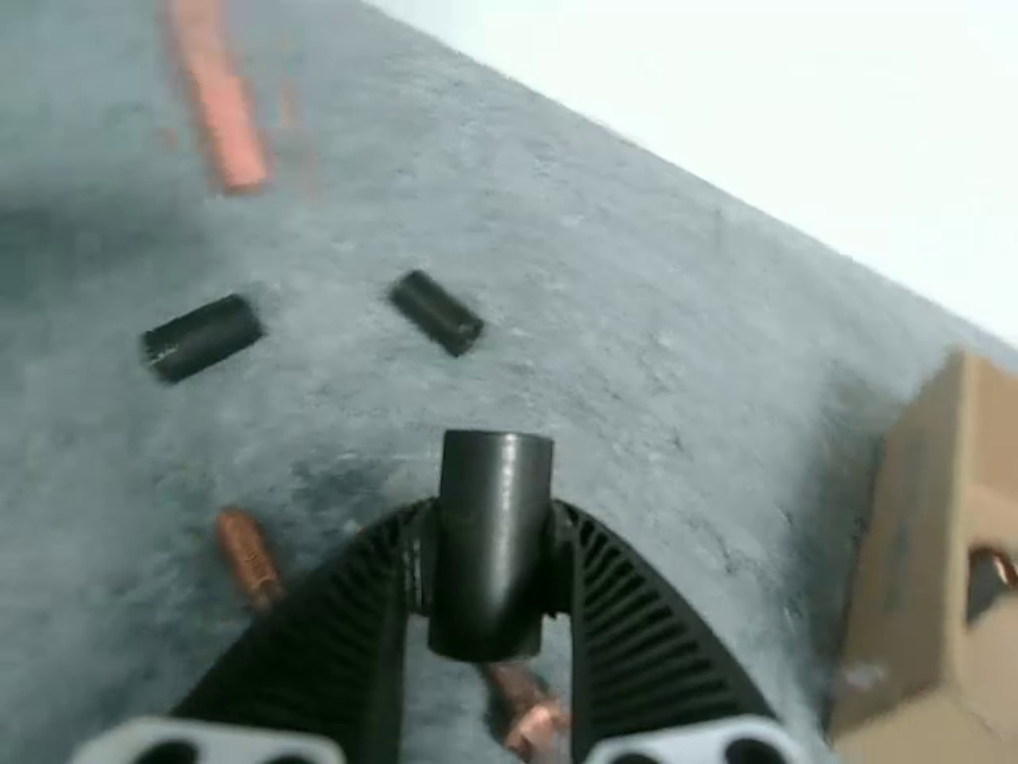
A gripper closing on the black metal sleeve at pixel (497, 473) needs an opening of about 1.9 cm.
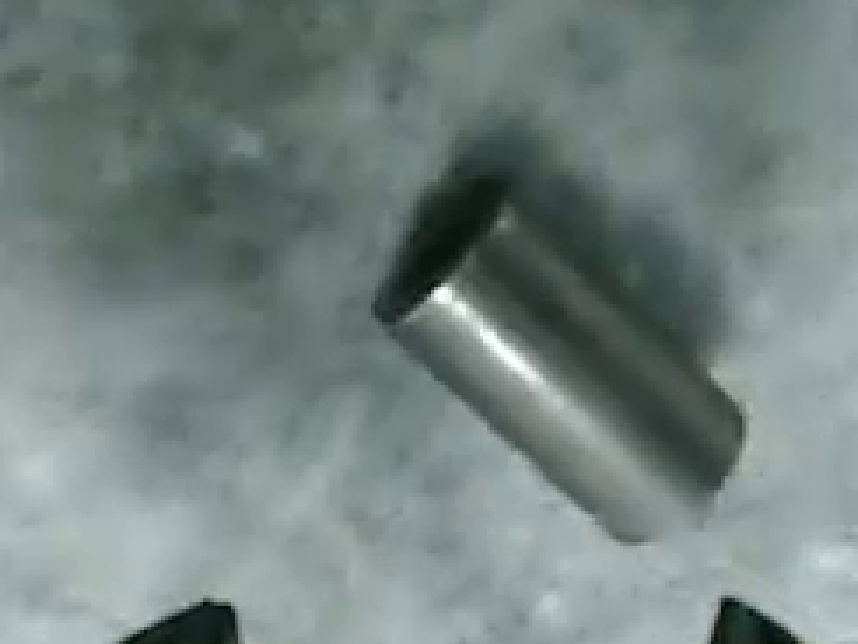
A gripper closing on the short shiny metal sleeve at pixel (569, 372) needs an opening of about 1.8 cm.
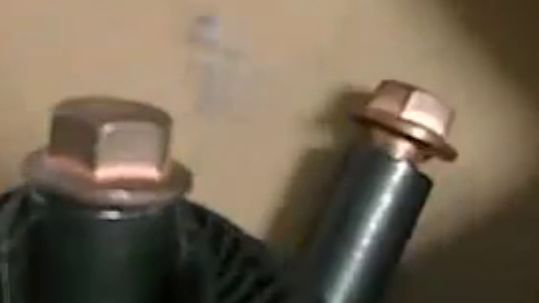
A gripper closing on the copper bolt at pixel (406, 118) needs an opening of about 1.3 cm.
